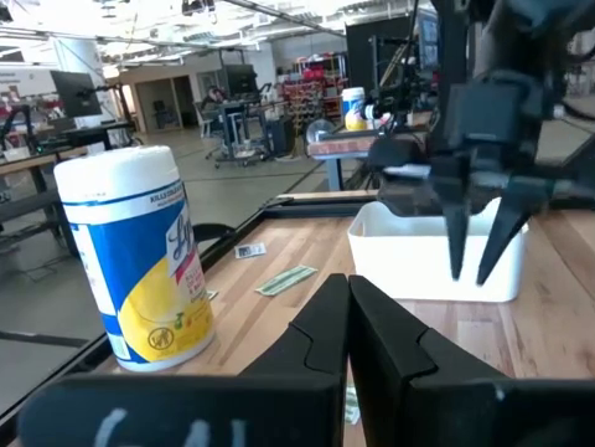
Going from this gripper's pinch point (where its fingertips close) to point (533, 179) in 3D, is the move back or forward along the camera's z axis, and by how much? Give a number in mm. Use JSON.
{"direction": "forward", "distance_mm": 153}

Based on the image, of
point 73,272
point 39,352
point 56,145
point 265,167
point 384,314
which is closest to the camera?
point 384,314

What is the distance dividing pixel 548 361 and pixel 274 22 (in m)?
5.271

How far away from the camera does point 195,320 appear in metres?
0.411

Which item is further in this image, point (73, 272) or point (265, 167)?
point (265, 167)

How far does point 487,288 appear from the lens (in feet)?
1.345

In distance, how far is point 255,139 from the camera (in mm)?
5061

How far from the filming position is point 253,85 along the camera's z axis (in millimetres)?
4965

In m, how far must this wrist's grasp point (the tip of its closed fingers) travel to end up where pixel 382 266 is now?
0.341

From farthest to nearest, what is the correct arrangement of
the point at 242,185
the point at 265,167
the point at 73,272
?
1. the point at 265,167
2. the point at 242,185
3. the point at 73,272

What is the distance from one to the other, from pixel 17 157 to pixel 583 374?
285.5cm

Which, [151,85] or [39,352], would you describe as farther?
[151,85]

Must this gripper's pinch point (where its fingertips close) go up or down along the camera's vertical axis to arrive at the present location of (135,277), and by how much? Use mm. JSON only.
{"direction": "down", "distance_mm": 28}

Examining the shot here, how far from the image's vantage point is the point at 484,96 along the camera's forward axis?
25.7 cm

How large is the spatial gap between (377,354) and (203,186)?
4266 millimetres

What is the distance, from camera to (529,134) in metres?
0.265

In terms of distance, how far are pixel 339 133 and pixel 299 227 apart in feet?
4.042

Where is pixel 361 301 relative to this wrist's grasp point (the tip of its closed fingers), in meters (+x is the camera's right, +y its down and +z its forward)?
(-0.001, -0.003, -0.022)

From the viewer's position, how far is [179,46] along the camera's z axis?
16.321 ft

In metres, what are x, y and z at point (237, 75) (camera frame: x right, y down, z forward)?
(-0.726, -1.800, 4.924)

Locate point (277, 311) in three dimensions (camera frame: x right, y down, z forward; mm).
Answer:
(-24, 105, 482)

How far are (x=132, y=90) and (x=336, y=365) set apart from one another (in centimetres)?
566.5

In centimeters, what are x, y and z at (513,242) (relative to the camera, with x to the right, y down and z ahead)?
(21.4, 1.9, 38.5)

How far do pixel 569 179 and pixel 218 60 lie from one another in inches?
208.77

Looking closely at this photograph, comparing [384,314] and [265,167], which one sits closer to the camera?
[384,314]

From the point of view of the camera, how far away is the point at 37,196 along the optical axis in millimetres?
3113

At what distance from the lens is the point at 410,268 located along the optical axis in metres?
0.429
